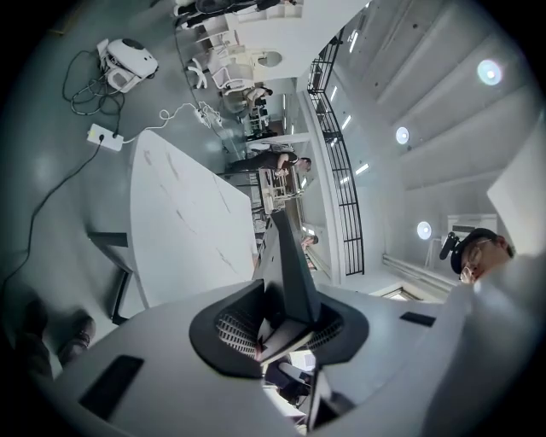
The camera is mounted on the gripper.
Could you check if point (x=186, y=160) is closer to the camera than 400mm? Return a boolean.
True
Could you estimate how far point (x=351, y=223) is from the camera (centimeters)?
About 411.7cm
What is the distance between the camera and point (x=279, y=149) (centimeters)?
About 222.6cm
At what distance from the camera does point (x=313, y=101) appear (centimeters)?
About 444.0cm
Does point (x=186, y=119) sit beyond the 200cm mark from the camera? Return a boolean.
False
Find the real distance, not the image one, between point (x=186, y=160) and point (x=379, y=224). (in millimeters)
About 5873mm
